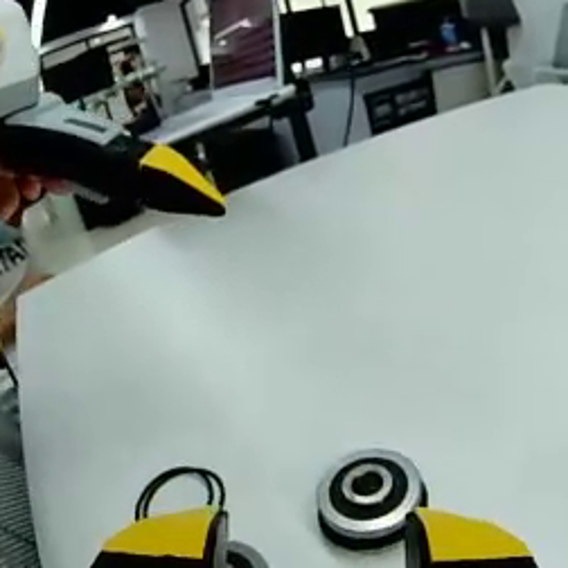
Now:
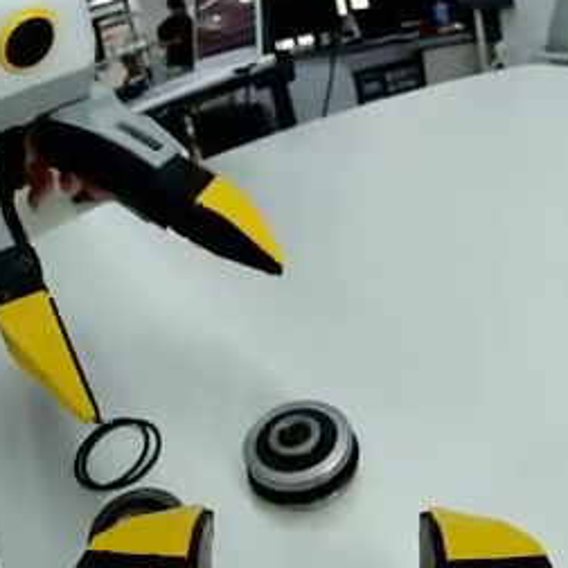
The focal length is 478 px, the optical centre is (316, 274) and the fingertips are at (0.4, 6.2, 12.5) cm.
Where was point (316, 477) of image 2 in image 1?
[390, 525]
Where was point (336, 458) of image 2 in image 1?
[409, 505]
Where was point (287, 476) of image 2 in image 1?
[361, 524]
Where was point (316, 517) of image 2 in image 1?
[388, 561]
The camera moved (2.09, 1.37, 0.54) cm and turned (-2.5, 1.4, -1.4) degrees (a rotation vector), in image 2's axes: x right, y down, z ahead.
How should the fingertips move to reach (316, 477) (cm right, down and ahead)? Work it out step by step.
In image 1: (390, 525)
Lens distortion: too large to triangulate
Depth by eye: about 15.6 cm
Right of the camera: about 0.0 cm
Down from the camera: about 7.1 cm
Offset = (right, down, depth) - fingertips = (0.0, 7.1, 15.6) - (0.4, 6.2, 12.5) = (-0.4, 0.9, 3.1) cm
Would the fingertips close on that exact spot? no
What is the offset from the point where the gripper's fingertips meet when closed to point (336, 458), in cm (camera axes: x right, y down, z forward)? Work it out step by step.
In image 1: (409, 505)
Lens distortion: too large to triangulate
Depth by eye: about 16.1 cm
Right of the camera: about 0.7 cm
Down from the camera: about 6.5 cm
Offset = (right, down, depth) - fingertips = (0.7, 6.5, 16.1) - (0.4, 6.2, 12.5) = (0.3, 0.3, 3.6) cm
Would the fingertips close on that exact spot? no
